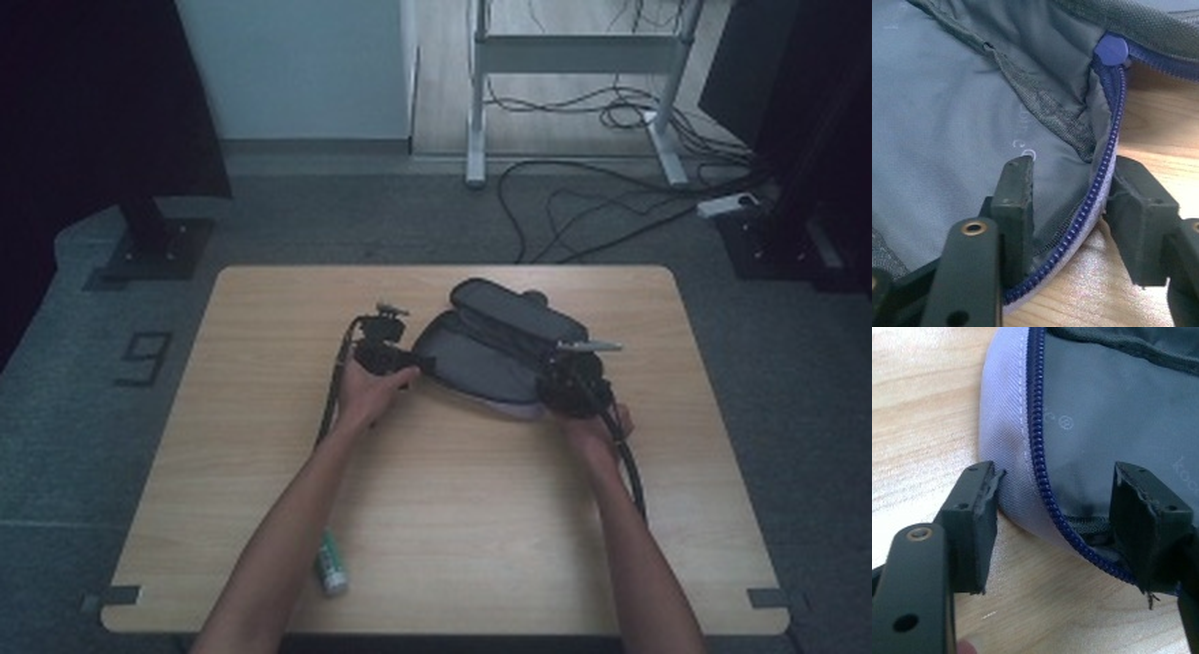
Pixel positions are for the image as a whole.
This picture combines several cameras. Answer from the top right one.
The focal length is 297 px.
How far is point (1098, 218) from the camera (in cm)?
10.0
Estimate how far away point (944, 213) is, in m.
0.098
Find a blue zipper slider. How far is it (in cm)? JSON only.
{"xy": [1112, 48], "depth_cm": 10.7}
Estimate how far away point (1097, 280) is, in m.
0.108
